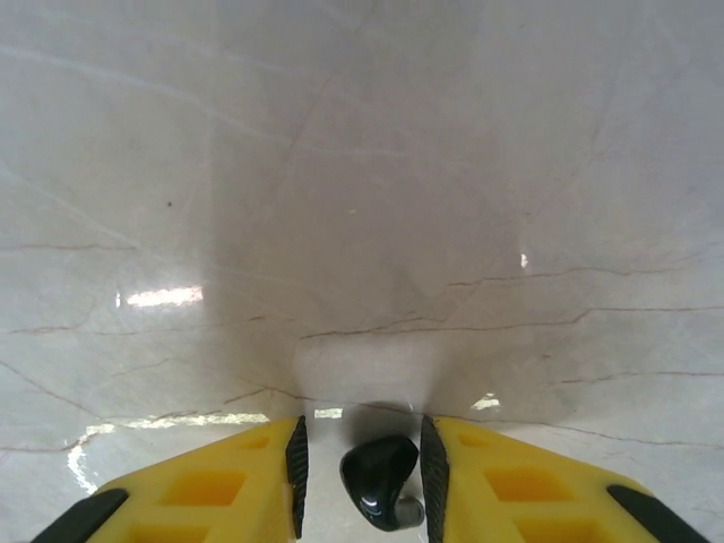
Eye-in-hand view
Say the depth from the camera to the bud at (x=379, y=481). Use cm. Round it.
9 centimeters.

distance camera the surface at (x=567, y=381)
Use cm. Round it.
9 centimeters.

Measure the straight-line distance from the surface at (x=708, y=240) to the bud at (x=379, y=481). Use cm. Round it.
7 centimeters.

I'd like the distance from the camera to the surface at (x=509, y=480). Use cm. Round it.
7 centimeters.

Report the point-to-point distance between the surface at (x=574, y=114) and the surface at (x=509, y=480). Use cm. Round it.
6 centimeters.

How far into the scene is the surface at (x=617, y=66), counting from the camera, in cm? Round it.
6 centimeters.

